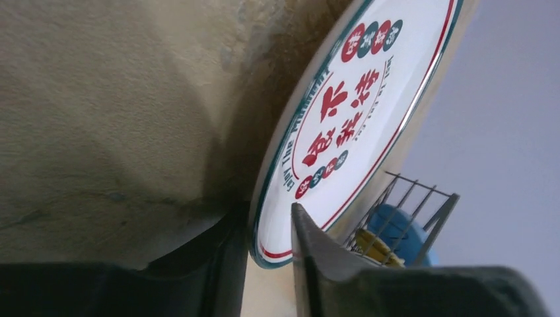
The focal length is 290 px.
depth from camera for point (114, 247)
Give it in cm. 9.5 cm
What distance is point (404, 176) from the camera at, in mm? 707 mm
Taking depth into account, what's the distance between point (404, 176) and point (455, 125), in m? 0.227 m
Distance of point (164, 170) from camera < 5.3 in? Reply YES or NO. YES
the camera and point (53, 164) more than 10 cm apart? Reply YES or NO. NO
